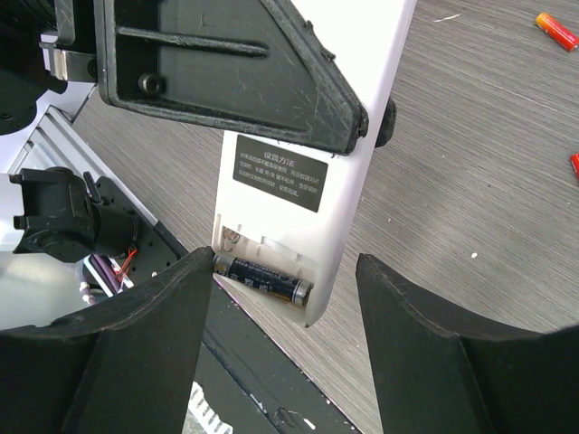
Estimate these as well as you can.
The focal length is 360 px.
> Looking at the image, is the dark battery at [256, 276] situated on the gripper's left or right?
A. right
B. left
B
